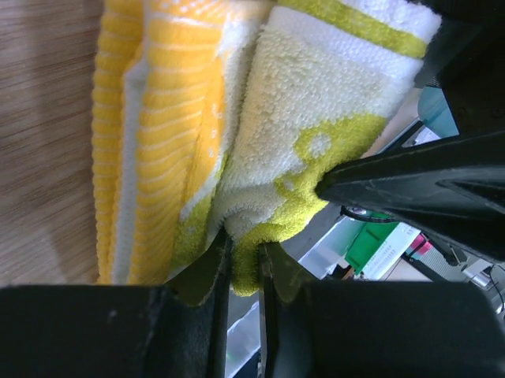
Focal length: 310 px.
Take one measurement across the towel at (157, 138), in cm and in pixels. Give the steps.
Physical span ≈ 4.0 cm
Opposite edges: (92, 129), (229, 148)
Span in pixels = sqrt((229 - 92)^2 + (148 - 129)^2) = 138 px
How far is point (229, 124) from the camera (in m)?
0.096
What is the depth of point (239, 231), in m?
0.115
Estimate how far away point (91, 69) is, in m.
0.072
